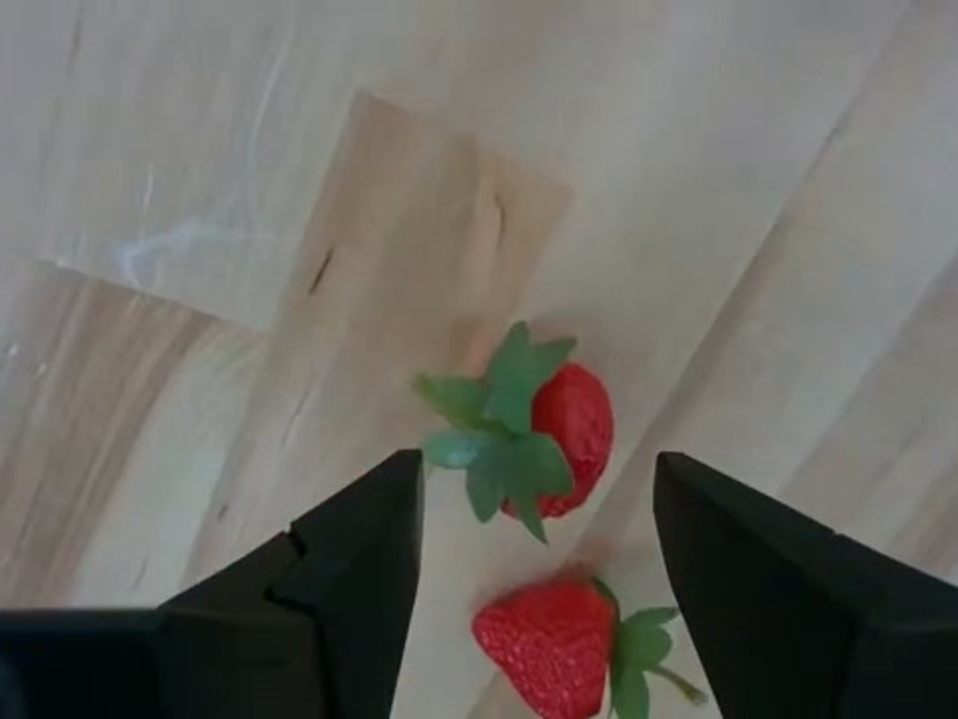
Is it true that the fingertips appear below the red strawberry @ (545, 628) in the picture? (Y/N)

N.

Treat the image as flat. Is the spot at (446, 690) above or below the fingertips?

Below.

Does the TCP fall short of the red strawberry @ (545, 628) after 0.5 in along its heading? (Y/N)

Y.

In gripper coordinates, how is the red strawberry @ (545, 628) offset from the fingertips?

0.2 in to the right, 2.1 in down, 0.9 in forward.

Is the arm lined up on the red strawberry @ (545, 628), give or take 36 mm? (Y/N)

N.

